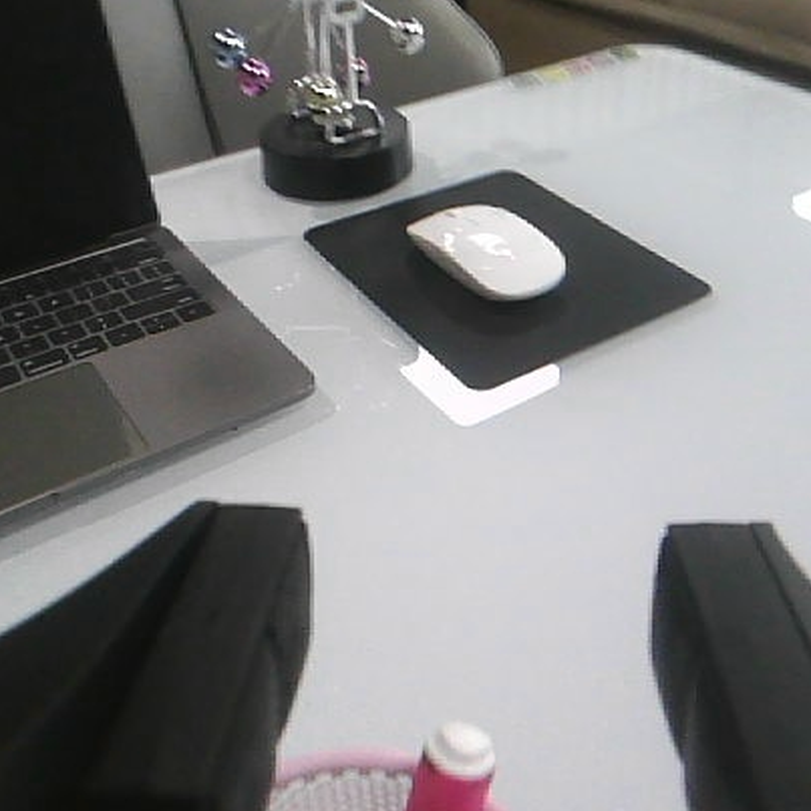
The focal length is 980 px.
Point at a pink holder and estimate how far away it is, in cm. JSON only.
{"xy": [331, 793], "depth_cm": 22.9}
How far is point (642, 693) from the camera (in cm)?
34.9
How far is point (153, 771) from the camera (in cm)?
7.5
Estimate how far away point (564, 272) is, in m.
0.553
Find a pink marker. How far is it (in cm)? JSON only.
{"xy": [457, 763], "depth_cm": 20.4}
